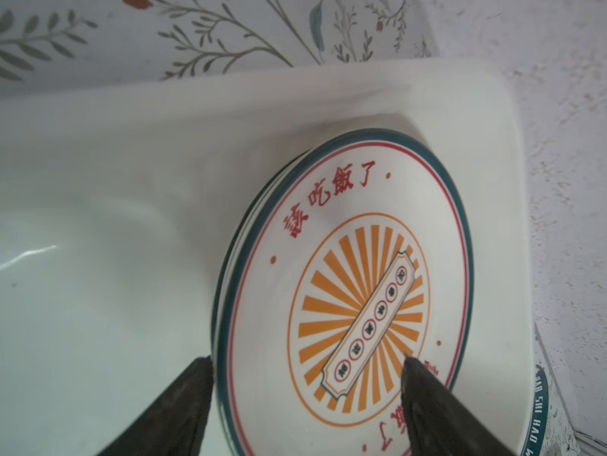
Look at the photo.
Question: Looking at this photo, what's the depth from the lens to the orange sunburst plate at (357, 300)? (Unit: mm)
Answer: 140 mm from the camera.

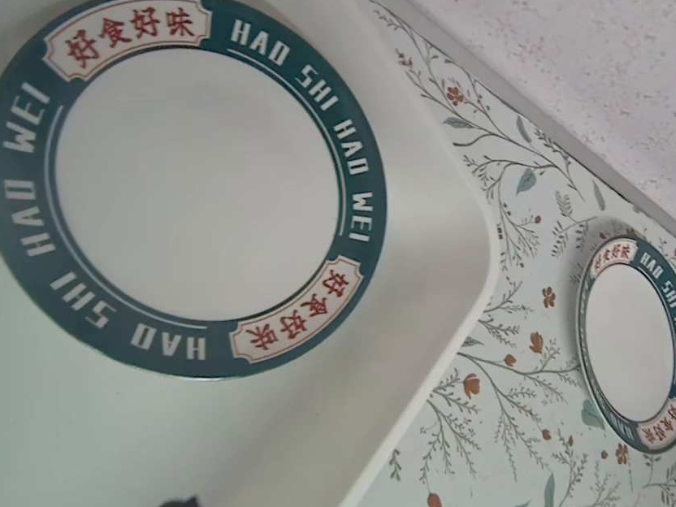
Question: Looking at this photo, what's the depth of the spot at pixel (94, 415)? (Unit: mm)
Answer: 282 mm from the camera.

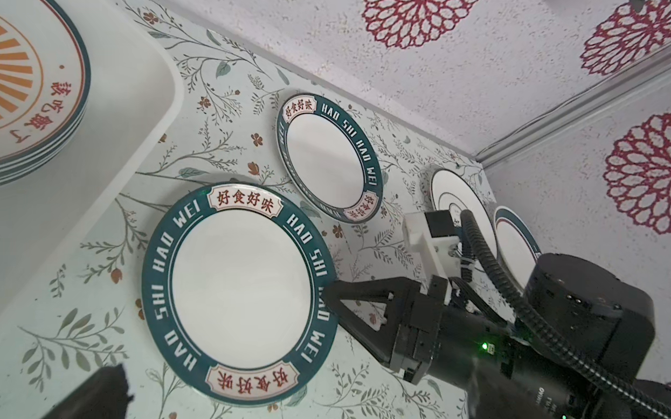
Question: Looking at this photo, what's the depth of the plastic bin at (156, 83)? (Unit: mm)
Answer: 279 mm from the camera.

